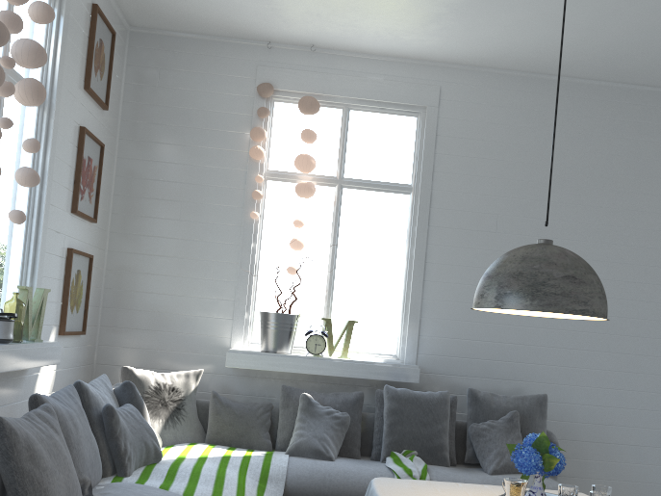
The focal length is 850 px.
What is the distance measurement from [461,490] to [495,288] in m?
1.16

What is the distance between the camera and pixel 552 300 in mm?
3402

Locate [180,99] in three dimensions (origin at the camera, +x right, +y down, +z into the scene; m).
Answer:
(-1.18, -1.17, 6.94)

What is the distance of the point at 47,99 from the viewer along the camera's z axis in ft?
17.1

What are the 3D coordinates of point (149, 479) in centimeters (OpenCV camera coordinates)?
(-99, 127, 467)

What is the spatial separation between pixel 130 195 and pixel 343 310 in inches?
74.9

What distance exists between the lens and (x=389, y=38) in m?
6.57

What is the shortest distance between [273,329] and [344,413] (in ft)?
2.87

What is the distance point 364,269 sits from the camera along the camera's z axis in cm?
692

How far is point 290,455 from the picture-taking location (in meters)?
5.87

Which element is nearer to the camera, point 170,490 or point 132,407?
point 170,490

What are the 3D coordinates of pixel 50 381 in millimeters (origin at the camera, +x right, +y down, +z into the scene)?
(-1815, 872, 5606)

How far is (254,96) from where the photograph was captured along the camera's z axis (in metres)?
6.94

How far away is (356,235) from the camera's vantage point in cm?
695

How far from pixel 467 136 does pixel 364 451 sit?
266 cm

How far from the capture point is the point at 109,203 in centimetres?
681

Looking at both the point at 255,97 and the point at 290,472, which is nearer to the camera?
the point at 290,472

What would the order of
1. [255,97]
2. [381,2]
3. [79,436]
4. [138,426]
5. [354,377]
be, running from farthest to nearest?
1. [255,97]
2. [354,377]
3. [381,2]
4. [138,426]
5. [79,436]

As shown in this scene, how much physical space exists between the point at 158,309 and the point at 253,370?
0.88 metres

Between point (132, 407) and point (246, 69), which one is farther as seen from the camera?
point (246, 69)

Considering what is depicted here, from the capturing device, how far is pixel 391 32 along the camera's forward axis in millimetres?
6442

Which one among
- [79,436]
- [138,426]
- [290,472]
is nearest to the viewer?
[79,436]

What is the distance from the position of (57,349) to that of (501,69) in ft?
13.5
